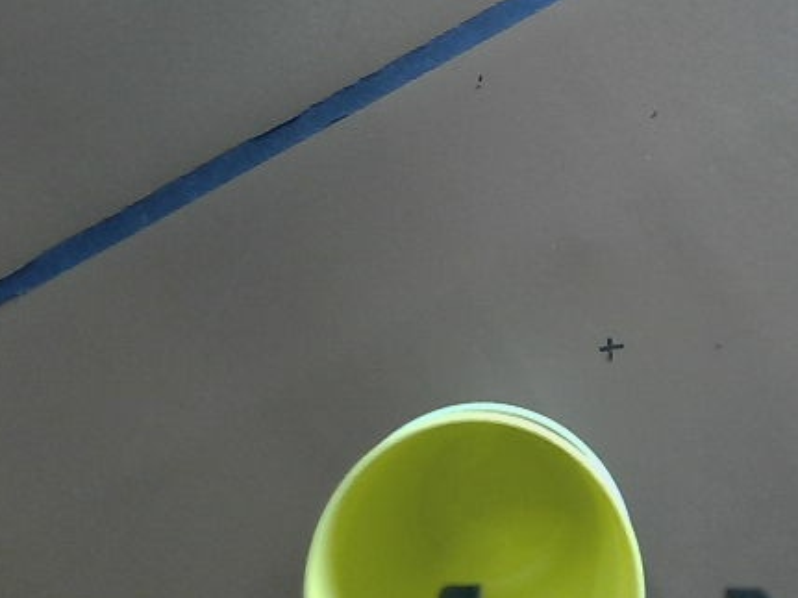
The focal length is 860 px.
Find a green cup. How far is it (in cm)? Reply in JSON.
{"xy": [489, 498], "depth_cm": 27.6}
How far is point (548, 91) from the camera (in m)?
0.311
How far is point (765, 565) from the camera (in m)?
0.288
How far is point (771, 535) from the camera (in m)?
0.289
